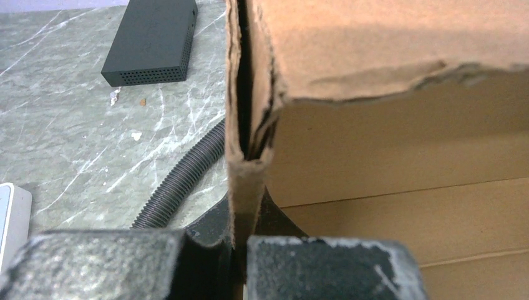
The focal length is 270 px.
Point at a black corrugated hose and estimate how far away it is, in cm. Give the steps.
Position in the image: (162, 205)
Endpoints: (172, 169), (194, 186)
Size in pixels = sqrt((194 - 172)**2 + (186 - 169)**2) = 28 px
True size ~ 2.6 cm
Distance = focal length * true size / size in pixels = 270 * 2.6 / 28 = 25.1 cm
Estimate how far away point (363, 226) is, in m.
0.22
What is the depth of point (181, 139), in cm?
29.8
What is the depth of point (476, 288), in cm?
20.6
